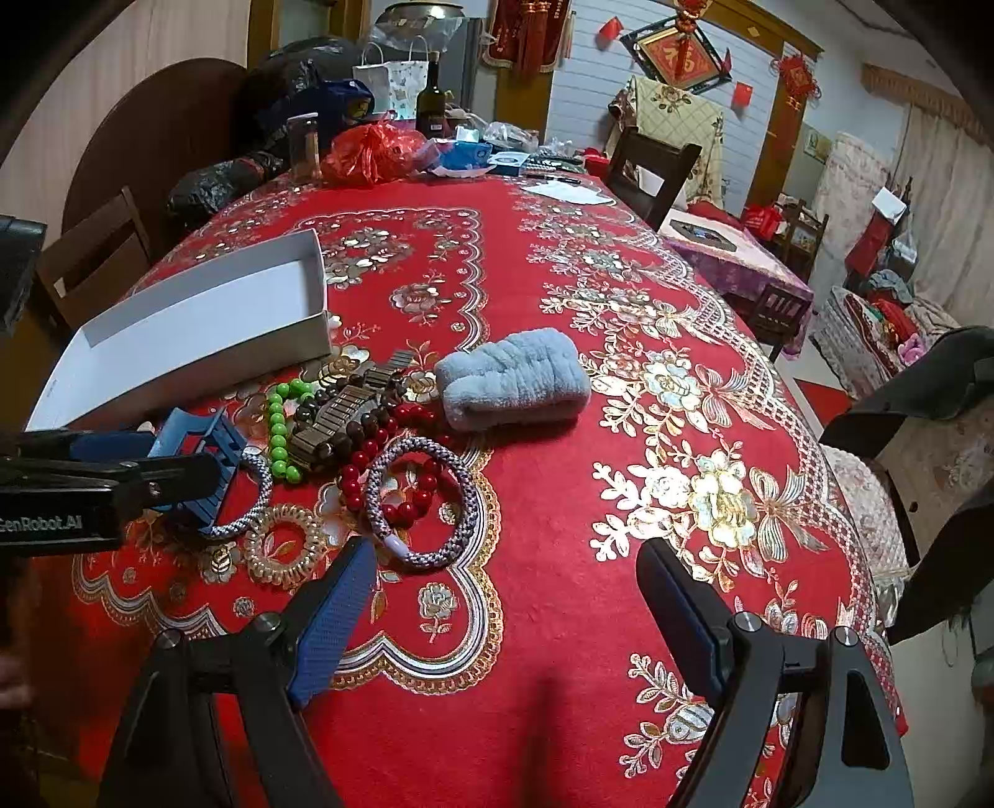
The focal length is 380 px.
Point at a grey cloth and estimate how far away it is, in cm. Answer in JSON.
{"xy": [529, 377], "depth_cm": 20.2}
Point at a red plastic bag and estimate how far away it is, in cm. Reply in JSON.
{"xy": [371, 153], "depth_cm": 56.5}
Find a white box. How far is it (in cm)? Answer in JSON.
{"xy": [243, 315], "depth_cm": 28.1}
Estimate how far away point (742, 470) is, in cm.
21.5
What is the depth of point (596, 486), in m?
0.20
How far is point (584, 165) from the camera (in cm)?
89.0
